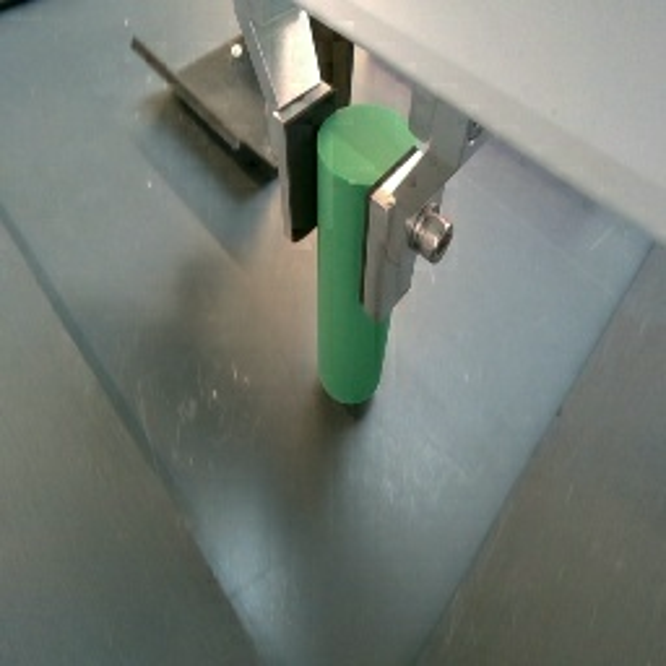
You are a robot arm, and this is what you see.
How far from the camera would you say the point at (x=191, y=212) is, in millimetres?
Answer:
267 millimetres
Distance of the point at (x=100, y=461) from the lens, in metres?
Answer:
0.170 metres
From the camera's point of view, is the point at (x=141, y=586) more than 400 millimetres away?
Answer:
No
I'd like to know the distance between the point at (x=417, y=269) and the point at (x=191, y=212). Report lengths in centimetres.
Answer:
15.0 centimetres
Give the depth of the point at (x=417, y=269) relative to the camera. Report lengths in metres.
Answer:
0.254 metres
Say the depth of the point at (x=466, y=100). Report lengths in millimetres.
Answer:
72 millimetres
